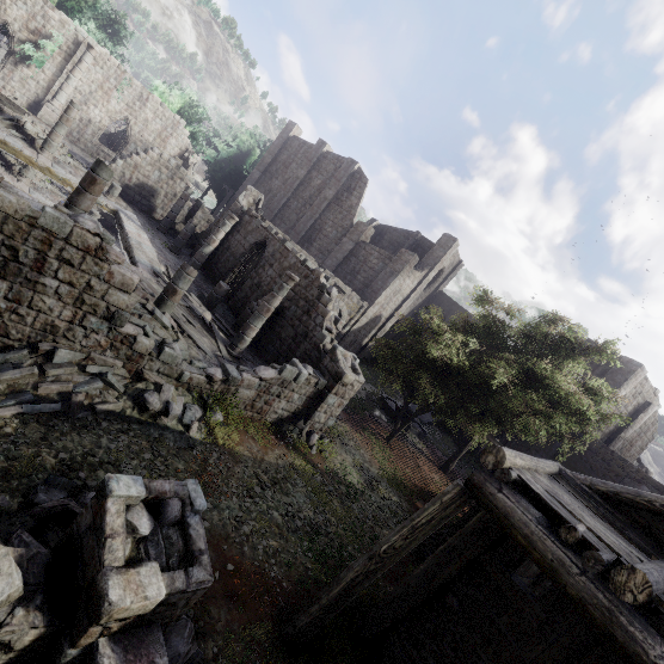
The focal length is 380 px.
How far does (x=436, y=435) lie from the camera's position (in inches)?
1215

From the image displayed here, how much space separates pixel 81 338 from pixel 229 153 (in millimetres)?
46259

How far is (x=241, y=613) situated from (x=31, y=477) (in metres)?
4.47

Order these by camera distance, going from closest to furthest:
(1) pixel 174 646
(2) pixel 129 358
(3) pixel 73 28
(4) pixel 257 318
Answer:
(1) pixel 174 646 → (2) pixel 129 358 → (4) pixel 257 318 → (3) pixel 73 28

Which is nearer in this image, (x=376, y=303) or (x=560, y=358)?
(x=560, y=358)

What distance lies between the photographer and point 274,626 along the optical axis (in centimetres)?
728

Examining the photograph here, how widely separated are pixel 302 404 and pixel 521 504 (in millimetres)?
9167

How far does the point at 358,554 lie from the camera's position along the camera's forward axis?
1065 centimetres

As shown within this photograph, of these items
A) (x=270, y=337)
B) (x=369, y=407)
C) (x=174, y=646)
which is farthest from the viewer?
(x=369, y=407)

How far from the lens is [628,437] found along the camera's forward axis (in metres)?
32.2

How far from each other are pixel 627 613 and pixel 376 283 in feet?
88.9

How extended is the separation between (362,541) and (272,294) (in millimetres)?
8897

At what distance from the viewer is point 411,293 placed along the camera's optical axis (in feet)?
113

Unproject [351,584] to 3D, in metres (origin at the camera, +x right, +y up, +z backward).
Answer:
(0.35, -4.56, -6.95)

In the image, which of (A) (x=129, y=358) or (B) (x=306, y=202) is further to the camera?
(B) (x=306, y=202)

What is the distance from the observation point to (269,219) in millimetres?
37143

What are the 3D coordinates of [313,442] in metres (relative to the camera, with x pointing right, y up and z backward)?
(-0.71, -4.15, -14.37)

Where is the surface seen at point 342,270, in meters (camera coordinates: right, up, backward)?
(0.83, 5.31, -32.98)

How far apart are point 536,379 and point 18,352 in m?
22.3

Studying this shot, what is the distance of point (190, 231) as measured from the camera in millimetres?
21750

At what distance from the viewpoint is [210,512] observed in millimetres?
8501

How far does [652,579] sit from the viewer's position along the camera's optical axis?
16.2 ft
